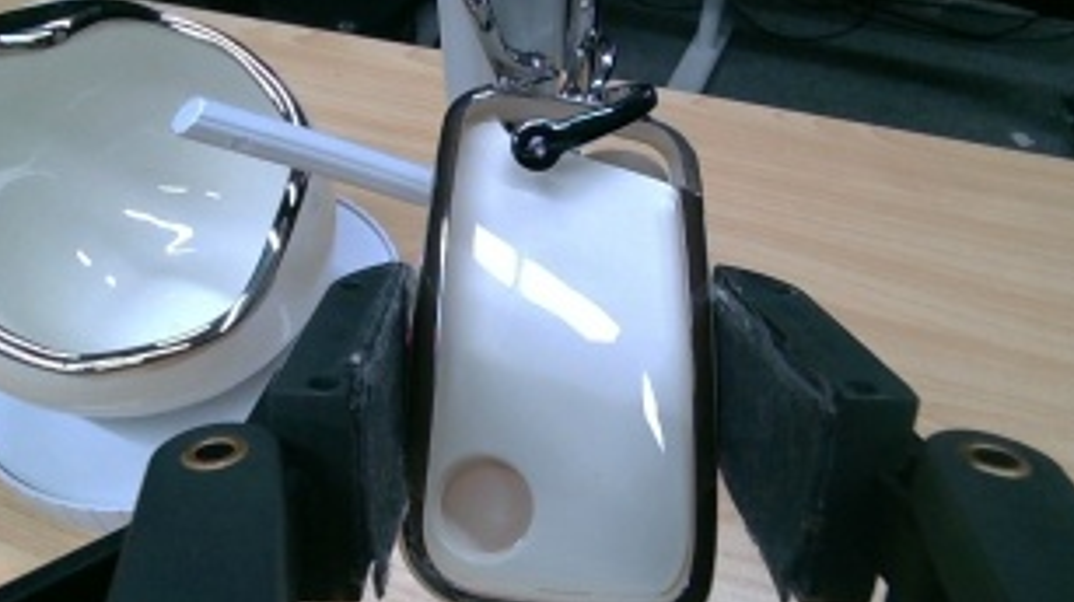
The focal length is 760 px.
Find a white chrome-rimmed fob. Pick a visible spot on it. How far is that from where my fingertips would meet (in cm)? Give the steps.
Where the fingertips would meet: at (555, 344), depth ≈ 11.2 cm
White chrome-rimmed fob: at (561, 414), depth ≈ 8.7 cm
Ahead = object depth - fingertip depth = 8.7 - 11.2 = -2.5 cm
Right of the fingertips ≈ -0.1 cm
Down from the fingertips ≈ 0.7 cm
Straight-line distance = √(ahead² + right² + down²) = √((-2.5)² + (-0.1)² + 0.7²) = 2.6 cm
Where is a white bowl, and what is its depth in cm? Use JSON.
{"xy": [103, 250], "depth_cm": 28.1}
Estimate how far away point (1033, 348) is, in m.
0.29
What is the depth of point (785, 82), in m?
1.58
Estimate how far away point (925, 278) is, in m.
0.31
